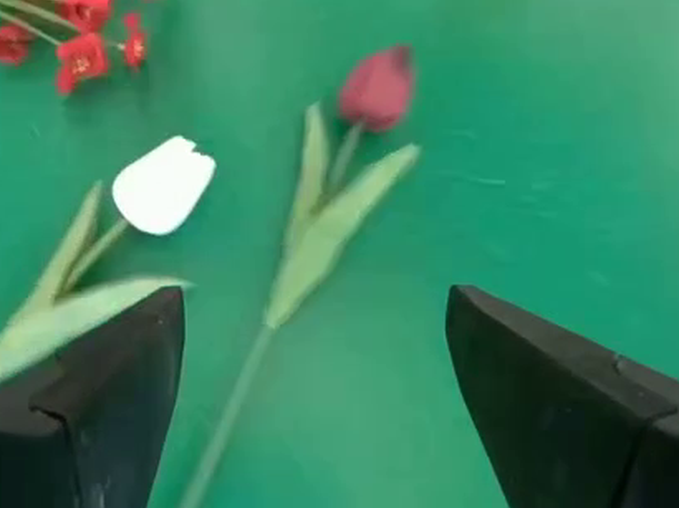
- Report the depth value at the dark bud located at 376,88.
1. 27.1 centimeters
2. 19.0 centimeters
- 1. 27.1 centimeters
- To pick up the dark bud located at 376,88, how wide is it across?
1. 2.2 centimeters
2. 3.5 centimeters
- 2. 3.5 centimeters
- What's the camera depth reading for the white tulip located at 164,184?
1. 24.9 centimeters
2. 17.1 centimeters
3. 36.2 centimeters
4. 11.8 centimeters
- 1. 24.9 centimeters
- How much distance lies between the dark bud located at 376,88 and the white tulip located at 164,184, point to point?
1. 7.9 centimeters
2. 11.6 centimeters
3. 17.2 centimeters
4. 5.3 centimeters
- 2. 11.6 centimeters
